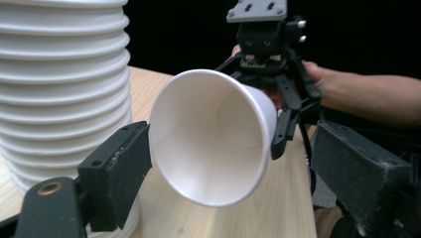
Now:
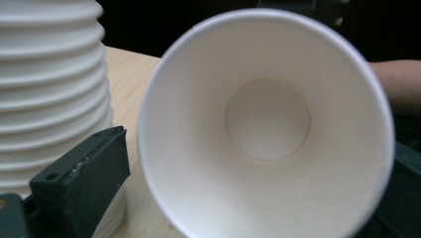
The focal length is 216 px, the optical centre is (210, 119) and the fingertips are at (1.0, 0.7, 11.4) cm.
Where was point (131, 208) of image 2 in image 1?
[145, 215]
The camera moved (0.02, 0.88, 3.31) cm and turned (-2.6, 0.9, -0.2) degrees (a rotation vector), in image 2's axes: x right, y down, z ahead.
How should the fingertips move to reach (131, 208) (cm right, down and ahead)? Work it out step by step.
Match in image 1: (145, 215)
Lens distortion: small
Without the rotation = (145, 215) rotated by (2.6, -0.9, 0.2) degrees = (142, 204)
Shift in x = 142 - 131 = 11 px
Pixels from centre = 142 - 210 = -68 px
Depth = (focal length * move right - pixels from centre * move ahead) / shift = (216 * 0.02 - (-68) * 3.31) / 11 = (4.32 - (-225.08)) / 11 = 229.4 / 11 = 20.9 cm
Right of the camera ~ -7.7 cm
Down from the camera ~ 8.7 cm
Offset = (right, down, depth) - fingertips = (-7.7, 8.7, 20.9) - (1.0, 0.7, 11.4) = (-8.7, 8.0, 9.5) cm
Is that point where the fingertips would close? no
